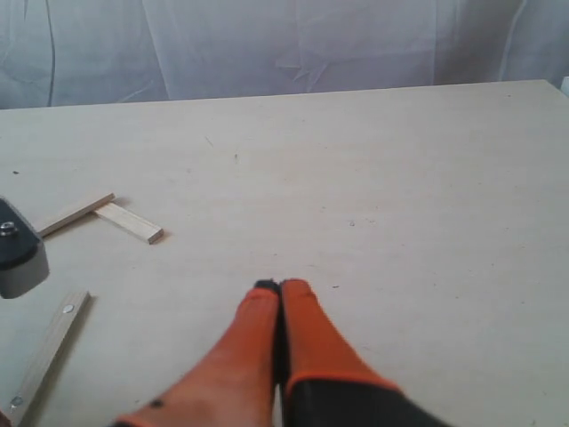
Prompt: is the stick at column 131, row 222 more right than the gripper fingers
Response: no

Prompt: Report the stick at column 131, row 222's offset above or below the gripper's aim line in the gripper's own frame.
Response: down by 10.0 cm

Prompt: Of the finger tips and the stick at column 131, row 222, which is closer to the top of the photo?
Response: the stick at column 131, row 222

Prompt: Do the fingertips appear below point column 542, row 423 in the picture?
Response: no

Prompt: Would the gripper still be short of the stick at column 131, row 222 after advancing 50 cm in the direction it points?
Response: no

